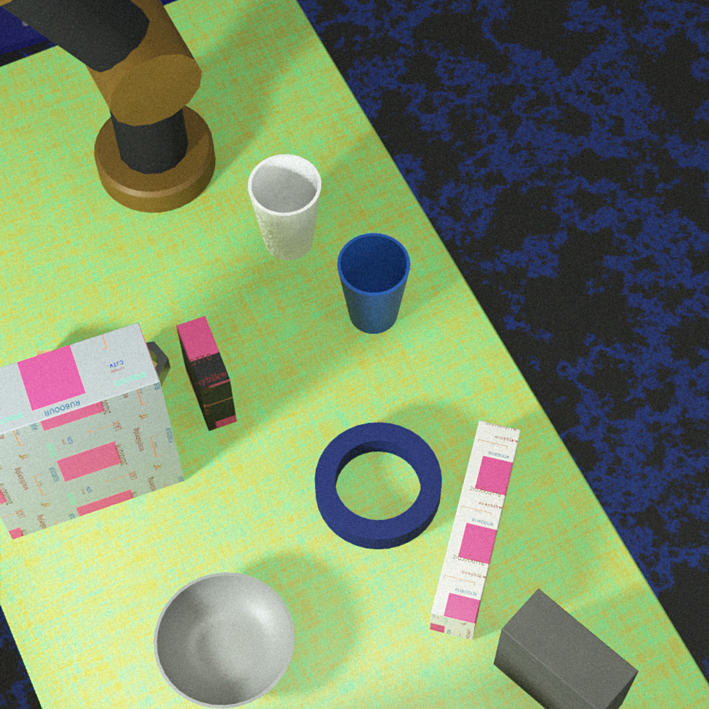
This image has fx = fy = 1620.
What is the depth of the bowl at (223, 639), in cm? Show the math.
True size ≈ 11.7 cm
Endpoints: (174, 690), (273, 590)
Apparent size = √((273 − 174)² + (690 − 590)²) = 141 px
Depth = focal length × true size / apparent size = 1620 × 11.7 / 141 = 134.4 cm
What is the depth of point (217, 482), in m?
1.451
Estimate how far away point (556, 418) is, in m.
2.448
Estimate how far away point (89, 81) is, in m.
1.661
